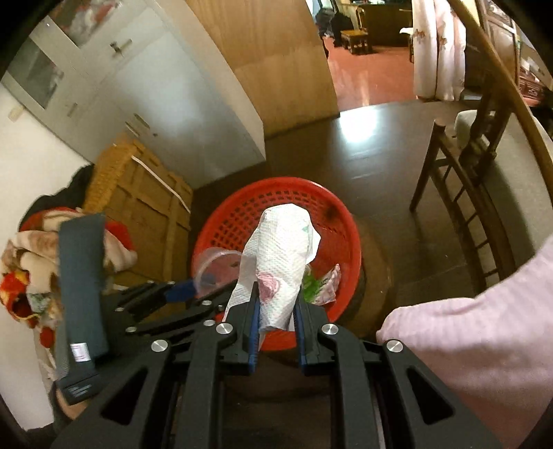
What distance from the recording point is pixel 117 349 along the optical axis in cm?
8.0

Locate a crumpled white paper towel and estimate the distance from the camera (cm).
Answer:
[282, 252], 11.2 cm

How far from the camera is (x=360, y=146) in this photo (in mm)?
984

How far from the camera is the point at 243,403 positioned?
639 mm

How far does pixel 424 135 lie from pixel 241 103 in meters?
1.003

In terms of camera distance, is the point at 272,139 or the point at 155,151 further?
the point at 272,139

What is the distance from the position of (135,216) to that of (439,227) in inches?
47.55

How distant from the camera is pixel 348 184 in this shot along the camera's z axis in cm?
90.2

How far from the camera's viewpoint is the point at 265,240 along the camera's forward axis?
118 mm

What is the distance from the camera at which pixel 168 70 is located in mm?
540

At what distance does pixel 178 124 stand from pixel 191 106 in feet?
0.377

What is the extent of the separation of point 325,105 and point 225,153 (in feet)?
2.358

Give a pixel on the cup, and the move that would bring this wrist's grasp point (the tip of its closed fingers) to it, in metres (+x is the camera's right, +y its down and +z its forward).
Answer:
(214, 263), offset (-0.058, -0.011, 0.058)

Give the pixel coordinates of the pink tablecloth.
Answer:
(484, 345)

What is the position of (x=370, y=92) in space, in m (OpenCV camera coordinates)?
(0.732, -1.127, 1.291)

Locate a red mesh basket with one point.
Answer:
(238,214)

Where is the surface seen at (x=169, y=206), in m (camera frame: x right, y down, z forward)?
(-0.529, -0.142, 0.939)

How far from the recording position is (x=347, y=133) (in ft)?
3.470

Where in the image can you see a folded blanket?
[31,263]

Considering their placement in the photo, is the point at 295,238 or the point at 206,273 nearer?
the point at 295,238

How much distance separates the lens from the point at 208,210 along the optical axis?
106.7cm

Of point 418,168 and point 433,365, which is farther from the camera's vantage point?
point 418,168
